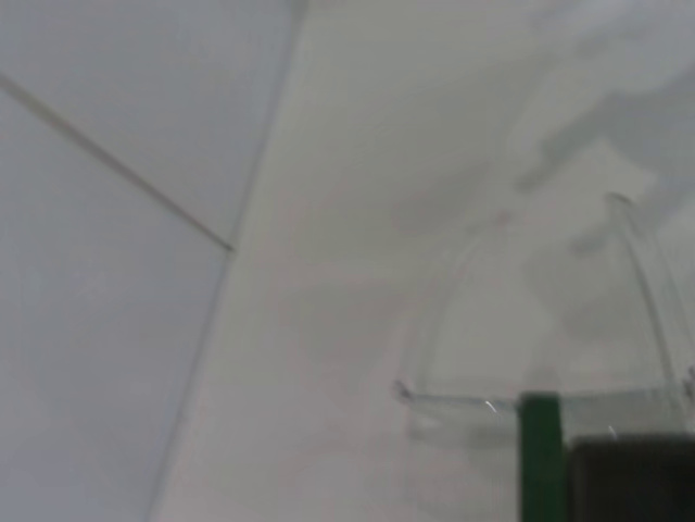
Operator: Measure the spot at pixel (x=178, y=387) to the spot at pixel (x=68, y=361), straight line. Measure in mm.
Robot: 95
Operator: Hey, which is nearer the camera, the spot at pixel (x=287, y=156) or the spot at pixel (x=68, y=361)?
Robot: spot at pixel (x=68, y=361)
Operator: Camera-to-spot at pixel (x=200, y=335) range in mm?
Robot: 515
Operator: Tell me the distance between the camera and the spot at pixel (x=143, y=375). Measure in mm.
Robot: 465
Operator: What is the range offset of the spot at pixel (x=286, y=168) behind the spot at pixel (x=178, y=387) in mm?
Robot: 79
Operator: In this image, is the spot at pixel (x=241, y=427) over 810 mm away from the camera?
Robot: No.
